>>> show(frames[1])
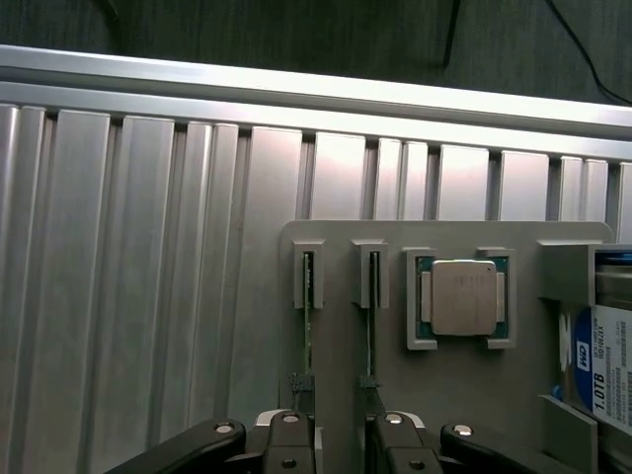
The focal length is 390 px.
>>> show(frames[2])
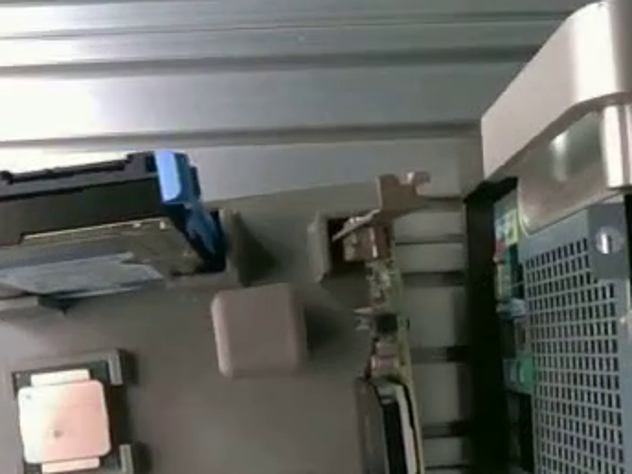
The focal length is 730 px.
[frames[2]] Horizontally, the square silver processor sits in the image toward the left.
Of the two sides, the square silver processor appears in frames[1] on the right.
